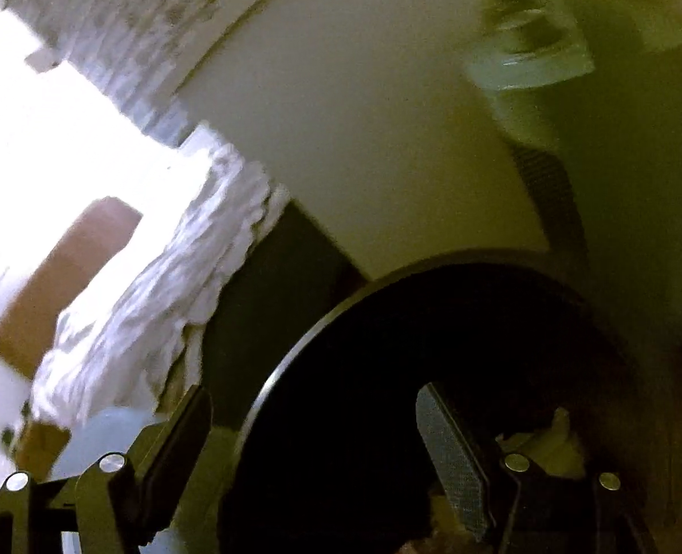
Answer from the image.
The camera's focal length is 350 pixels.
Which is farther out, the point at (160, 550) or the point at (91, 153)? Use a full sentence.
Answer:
Of the pair the point at (160, 550) and the point at (91, 153), the one farther out is the point at (91, 153).
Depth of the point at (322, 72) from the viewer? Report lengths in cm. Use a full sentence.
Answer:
The estimated depth of the point at (322, 72) from the camera is 35.6 centimetres.
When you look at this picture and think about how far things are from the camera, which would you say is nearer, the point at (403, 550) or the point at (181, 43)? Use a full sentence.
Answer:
Between the point at (403, 550) and the point at (181, 43), the one more in the foreground is the point at (403, 550).
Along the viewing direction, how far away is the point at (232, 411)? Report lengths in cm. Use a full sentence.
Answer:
Along the camera's viewing axis, the point at (232, 411) is 60.7 centimetres out.
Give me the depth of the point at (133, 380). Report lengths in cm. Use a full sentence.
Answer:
The camera is separated from the point at (133, 380) by 56.1 centimetres.
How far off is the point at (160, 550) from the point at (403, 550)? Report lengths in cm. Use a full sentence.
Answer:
Between the point at (403, 550) and the point at (160, 550), the distance is 23.8 centimetres.
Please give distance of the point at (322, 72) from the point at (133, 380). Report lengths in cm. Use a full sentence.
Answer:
The actual distance between the point at (322, 72) and the point at (133, 380) is close to 59.7 centimetres.
